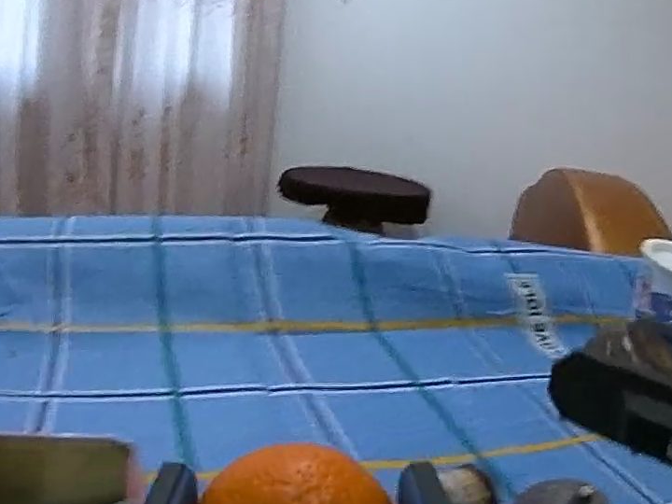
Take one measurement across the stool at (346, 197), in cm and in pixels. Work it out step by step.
Real span ≈ 58.1 cm
Opposite edges: (278, 186), (428, 212)
Span in pixels = √((428 − 278)² + (212 − 186)²) = 152 px
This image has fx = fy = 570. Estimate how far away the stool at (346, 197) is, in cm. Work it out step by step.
Depth = focal length × real span / span in pixels = 570 × 58.1 / 152 = 217.9 cm
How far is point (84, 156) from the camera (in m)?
1.364
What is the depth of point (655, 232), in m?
1.250
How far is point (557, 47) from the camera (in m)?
2.093
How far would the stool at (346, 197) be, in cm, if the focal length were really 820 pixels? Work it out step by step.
Depth = focal length × real span / span in pixels = 820 × 58.1 / 152 = 313.4 cm
